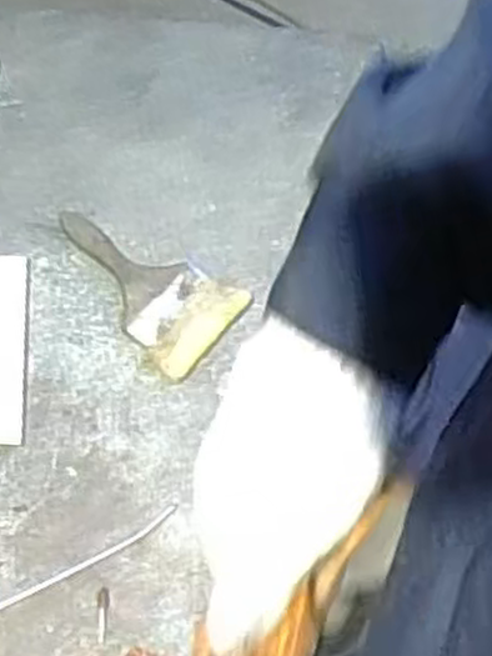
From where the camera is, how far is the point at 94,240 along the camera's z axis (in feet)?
3.056

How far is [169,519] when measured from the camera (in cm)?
84.5

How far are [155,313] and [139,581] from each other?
0.243 m

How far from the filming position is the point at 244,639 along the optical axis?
1.041 ft

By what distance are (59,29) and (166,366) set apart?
0.365 m

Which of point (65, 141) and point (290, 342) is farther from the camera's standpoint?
point (65, 141)

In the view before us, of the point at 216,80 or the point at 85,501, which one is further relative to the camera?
the point at 216,80

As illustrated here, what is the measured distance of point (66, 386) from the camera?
0.887m

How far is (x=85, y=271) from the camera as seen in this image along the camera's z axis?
3.034 ft

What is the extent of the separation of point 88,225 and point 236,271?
0.152 m

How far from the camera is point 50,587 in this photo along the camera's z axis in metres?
0.823

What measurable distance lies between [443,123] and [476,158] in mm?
15

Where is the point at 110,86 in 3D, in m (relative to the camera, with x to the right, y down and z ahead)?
(-0.134, -0.237, 0.966)

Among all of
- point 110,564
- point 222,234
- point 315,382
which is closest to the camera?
point 315,382

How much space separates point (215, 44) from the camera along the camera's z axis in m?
0.991

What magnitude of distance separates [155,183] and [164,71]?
0.119m

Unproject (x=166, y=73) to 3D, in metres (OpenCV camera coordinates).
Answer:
(-0.079, -0.252, 0.975)

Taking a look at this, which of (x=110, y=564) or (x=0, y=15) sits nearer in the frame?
(x=110, y=564)

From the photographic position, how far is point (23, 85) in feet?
3.201

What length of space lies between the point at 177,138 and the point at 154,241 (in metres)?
0.110

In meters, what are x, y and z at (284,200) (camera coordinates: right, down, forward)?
(0.036, -0.121, 0.932)

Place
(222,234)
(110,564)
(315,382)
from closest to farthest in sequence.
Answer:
(315,382), (110,564), (222,234)

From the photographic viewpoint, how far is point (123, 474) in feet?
2.820
